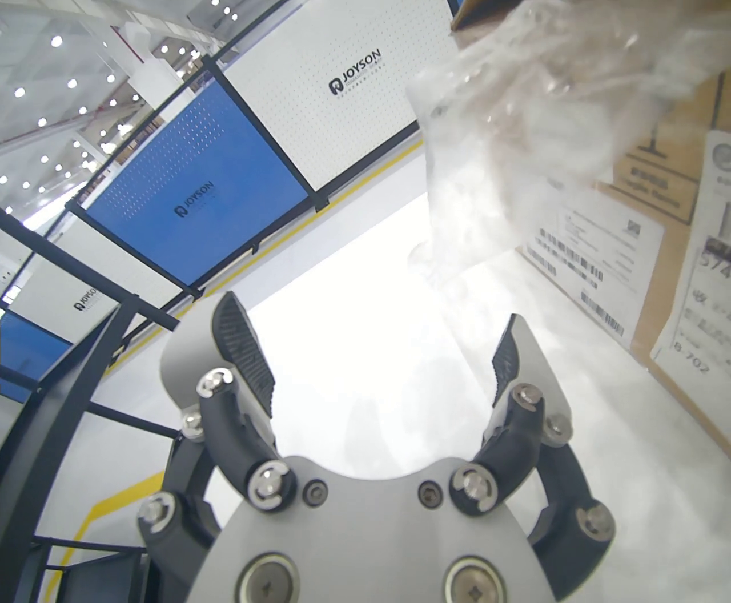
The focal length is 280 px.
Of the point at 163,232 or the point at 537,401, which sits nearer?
the point at 537,401

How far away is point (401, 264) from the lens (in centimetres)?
30.2

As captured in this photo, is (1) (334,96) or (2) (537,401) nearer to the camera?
(2) (537,401)

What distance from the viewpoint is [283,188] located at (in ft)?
7.099

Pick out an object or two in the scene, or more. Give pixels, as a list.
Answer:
- crumpled clear plastic wrap (490, 143)

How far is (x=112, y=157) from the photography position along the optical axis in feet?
5.769

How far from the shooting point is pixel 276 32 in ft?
5.116

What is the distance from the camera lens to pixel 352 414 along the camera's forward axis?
219 mm

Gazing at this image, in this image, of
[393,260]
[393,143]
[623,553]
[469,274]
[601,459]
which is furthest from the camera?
[393,143]

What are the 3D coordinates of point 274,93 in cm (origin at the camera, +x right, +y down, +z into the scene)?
(-66.5, -139.4, 176.3)

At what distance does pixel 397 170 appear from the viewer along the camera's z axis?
1.997 meters

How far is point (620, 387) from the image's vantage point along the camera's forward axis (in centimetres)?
14.4

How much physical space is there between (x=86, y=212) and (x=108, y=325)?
7.590 ft

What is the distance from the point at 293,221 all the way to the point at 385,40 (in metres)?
1.460

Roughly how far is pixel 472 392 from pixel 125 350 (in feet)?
11.569

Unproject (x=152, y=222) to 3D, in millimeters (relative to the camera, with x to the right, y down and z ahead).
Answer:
(-1699, -606, 2013)

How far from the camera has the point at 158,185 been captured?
1.882 m

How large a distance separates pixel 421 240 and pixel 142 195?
245.1cm
